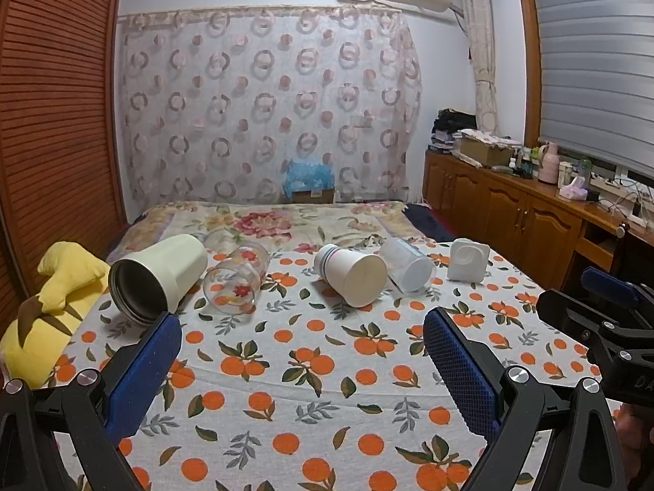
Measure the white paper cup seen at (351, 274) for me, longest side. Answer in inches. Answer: 4
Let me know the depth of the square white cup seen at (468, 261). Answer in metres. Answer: 0.41
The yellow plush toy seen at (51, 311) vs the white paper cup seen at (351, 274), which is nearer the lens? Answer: white paper cup
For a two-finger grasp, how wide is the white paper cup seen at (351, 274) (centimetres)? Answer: 6
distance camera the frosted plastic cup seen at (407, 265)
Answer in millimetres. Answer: 379
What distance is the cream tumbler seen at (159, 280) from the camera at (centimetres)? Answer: 29
